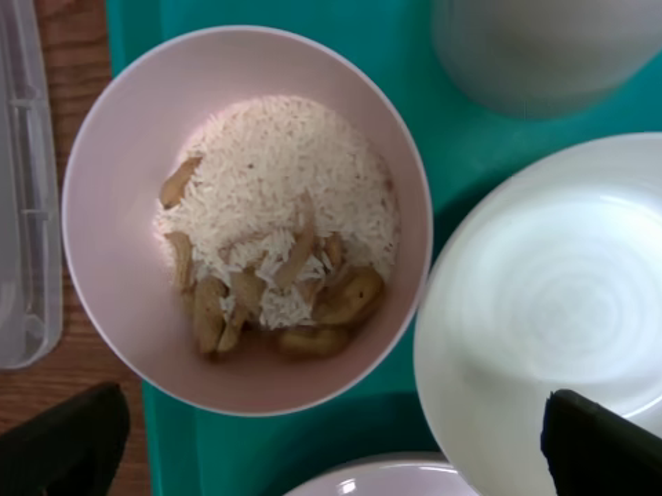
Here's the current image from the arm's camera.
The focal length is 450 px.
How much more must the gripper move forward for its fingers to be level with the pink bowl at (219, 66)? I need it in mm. roughly 88 mm
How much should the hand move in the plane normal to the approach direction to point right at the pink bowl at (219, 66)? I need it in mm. left: 38 mm, up: 62 mm
